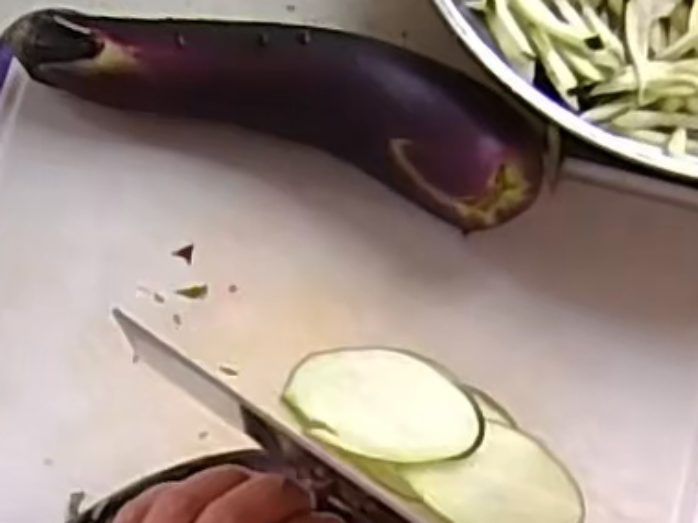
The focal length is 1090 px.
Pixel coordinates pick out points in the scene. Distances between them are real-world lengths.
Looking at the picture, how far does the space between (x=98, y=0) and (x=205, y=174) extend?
0.379ft

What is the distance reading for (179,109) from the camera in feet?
1.647

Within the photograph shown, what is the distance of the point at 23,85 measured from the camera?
1.679 feet

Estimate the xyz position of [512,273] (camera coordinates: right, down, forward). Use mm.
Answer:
(74, 6, 501)

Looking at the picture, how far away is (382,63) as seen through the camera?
1.548 ft

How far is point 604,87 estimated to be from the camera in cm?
49.6

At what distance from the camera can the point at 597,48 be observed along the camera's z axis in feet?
1.631

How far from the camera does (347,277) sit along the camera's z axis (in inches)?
19.62

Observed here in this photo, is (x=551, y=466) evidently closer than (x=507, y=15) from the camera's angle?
Yes

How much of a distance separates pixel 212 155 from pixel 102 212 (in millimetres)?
57

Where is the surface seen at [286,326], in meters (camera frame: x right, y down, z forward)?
(-0.028, 0.030, 0.491)

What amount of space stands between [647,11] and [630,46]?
0.023 metres

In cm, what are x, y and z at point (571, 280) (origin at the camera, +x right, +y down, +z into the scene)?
(10.0, 0.9, 50.0)

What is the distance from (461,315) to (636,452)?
9.5 centimetres

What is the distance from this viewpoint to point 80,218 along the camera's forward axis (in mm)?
497

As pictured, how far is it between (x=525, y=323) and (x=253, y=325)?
0.122 m

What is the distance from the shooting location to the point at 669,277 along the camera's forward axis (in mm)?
500

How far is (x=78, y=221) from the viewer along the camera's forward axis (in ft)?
1.628

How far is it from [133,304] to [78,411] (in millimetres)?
54
